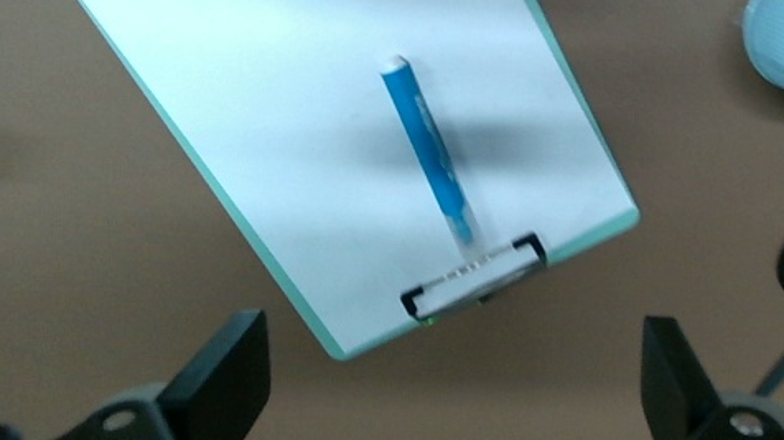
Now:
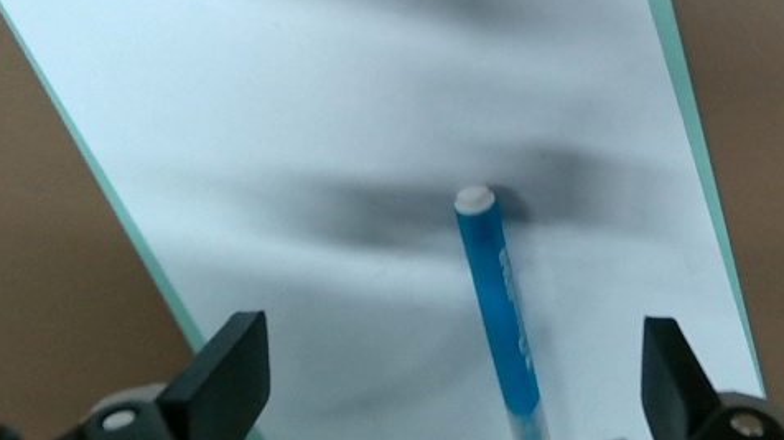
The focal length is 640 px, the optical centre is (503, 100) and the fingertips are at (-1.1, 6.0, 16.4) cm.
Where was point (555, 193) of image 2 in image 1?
[446, 56]
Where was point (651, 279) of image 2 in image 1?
[524, 108]
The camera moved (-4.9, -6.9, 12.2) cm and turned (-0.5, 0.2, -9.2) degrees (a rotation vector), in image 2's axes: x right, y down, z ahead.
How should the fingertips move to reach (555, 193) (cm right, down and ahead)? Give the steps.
Same point in image 1: (446, 56)
Lens distortion: small
With the camera's turn undone = (446, 56) rotated by (0.5, -0.2, 9.2) degrees = (452, 42)
Shift in y = 42 - 193 = -151 px
Pixels from centre = 42 - 100 = -58 px
Depth = (focal length * move down - pixels from centre * move ahead) / shift = (640 * (-6.9) - (-58) * 12.2) / (-151) = (-4416 - (-707.6)) / (-151) = -3708.4 / (-151) = 24.6 cm
Right of the camera = (x - centre x) * depth / focal length = (555 - 503) * 24.6 / 640 = 2.0 cm
Down from the camera = (y - centre y) * depth / focal length = (193 - 100) * 24.6 / 640 = 3.6 cm
From the fingertips = (right, down, depth) - fingertips = (2.0, 3.6, 24.6) - (-1.1, 6.0, 16.4) = (3.1, -2.4, 8.2) cm
Between the fingers? no
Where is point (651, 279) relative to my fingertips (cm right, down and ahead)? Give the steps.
Same point in image 1: (524, 108)
Lens distortion: small
With the camera's turn undone = (524, 108) rotated by (0.5, -0.2, 9.2) degrees = (521, 106)
Shift in y = 106 - 279 = -173 px
Pixels from centre = 106 - 100 = 6 px
Depth = (focal length * move down - pixels from centre * move ahead) / shift = (640 * (-6.9) - 6 * 12.2) / (-173) = (-4416 - 73.2) / (-173) = -4489.2 / (-173) = 25.9 cm
Right of the camera = (x - centre x) * depth / focal length = (651 - 503) * 25.9 / 640 = 6.0 cm
Down from the camera = (y - centre y) * depth / focal length = (279 - 100) * 25.9 / 640 = 7.2 cm
From the fingertips = (right, down, depth) - fingertips = (6.0, 7.2, 25.9) - (-1.1, 6.0, 16.4) = (7.1, 1.2, 9.5) cm
Between the fingers? no
